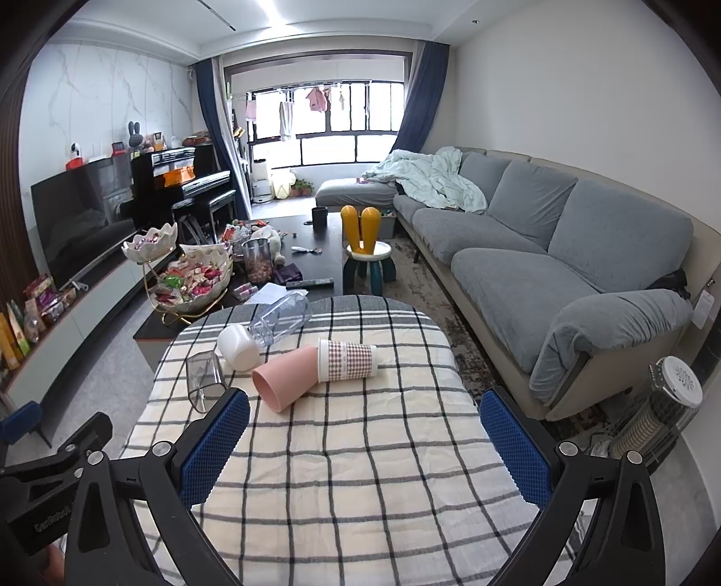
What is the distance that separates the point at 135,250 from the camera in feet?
1.76

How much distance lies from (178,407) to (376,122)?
4.76 meters

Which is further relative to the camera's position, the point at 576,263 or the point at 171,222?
the point at 171,222

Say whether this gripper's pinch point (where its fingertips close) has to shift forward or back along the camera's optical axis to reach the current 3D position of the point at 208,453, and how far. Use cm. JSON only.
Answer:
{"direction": "back", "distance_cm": 5.9}

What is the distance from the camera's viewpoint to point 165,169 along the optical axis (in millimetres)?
1800

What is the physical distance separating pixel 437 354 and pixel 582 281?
0.92 metres

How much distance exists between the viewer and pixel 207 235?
234.4 centimetres

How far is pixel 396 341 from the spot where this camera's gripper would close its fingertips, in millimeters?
395

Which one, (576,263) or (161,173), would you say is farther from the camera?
(161,173)

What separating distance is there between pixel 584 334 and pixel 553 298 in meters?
0.42

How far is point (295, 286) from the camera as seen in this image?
865 millimetres

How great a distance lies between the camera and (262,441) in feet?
1.12

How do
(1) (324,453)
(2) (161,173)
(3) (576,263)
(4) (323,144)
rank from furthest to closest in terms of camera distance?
1. (4) (323,144)
2. (2) (161,173)
3. (3) (576,263)
4. (1) (324,453)

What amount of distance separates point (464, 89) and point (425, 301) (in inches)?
106.29

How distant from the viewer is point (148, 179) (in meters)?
1.61

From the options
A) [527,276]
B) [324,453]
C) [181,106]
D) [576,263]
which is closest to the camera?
[324,453]

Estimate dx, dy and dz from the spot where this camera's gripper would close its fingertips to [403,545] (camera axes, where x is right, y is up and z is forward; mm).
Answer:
(42, -224, 93)

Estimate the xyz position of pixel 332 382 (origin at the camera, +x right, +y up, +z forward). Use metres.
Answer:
(-0.051, -0.119, 0.439)

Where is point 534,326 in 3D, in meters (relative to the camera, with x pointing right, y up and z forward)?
(0.482, -0.048, 0.683)

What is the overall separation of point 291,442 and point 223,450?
301 mm

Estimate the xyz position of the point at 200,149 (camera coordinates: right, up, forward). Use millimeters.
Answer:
(-1962, 1916, 2498)

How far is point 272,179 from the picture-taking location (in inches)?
160.24

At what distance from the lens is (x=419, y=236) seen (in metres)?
1.74

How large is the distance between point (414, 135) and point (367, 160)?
166.8cm

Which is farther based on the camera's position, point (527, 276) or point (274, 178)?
point (274, 178)

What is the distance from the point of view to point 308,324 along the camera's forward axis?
1.849 ft

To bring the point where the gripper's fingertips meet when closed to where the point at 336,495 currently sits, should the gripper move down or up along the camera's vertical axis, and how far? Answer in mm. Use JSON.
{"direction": "down", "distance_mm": 188}
